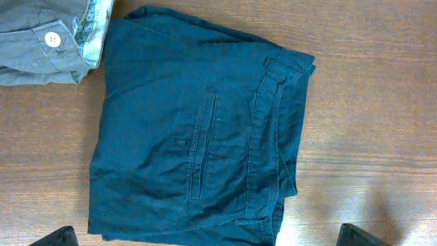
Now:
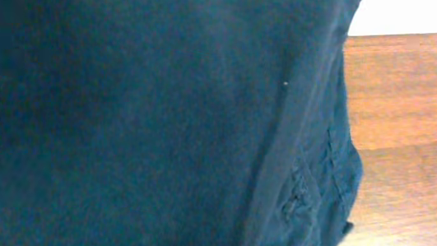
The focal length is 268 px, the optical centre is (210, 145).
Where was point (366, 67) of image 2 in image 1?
out of view
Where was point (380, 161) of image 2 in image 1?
out of view
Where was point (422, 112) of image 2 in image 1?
out of view
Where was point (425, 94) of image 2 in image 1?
out of view
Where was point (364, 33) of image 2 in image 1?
out of view
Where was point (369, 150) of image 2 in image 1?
out of view
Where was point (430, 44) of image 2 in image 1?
out of view
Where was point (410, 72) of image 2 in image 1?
out of view
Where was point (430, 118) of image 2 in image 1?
out of view
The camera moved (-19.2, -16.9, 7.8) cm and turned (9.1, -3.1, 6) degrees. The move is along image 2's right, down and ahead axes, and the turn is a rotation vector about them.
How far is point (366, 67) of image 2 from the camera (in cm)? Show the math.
Same point in image 1: out of view, so can't triangulate
Depth ≈ 33.6 cm
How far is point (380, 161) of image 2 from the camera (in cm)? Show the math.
Same point in image 1: out of view, so can't triangulate
Depth ≈ 31.6 cm
